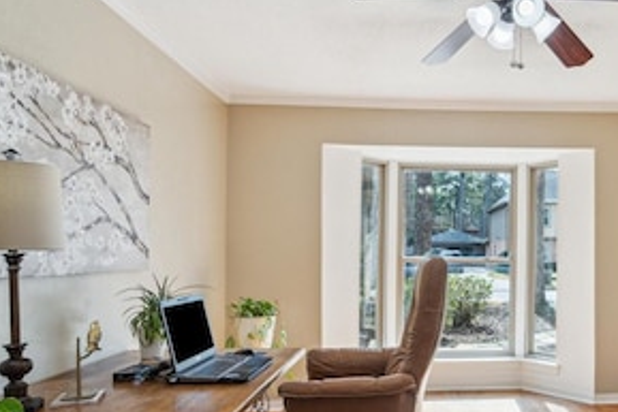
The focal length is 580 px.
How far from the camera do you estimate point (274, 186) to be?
473 cm

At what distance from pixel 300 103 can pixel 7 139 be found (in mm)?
2699

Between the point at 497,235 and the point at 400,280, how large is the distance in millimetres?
977

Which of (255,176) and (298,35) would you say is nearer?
(298,35)

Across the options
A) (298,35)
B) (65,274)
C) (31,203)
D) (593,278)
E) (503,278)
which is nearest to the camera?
(31,203)

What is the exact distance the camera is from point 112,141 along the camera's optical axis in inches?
117

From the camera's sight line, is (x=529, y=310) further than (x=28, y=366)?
Yes

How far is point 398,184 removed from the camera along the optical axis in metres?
5.12

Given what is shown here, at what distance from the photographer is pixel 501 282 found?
5.01 meters

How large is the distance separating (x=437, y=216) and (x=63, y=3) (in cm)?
327

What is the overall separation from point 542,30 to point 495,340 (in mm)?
3456

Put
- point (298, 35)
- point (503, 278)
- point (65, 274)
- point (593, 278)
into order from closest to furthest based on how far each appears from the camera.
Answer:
point (65, 274), point (298, 35), point (593, 278), point (503, 278)

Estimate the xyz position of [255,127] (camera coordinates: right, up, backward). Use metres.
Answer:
(-0.34, 0.58, -4.80)

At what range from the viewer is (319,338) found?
456cm

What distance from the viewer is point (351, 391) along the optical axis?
208 cm

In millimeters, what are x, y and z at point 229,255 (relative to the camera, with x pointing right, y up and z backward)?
(-549, -405, -4729)

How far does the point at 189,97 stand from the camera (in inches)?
161

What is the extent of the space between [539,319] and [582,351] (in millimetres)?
618

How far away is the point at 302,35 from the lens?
3.40m

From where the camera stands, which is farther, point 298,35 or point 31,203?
point 298,35

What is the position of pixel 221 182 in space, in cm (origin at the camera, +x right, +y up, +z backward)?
(-58, 14, -465)

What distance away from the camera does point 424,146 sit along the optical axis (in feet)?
14.9

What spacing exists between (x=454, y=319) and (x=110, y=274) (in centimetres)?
312
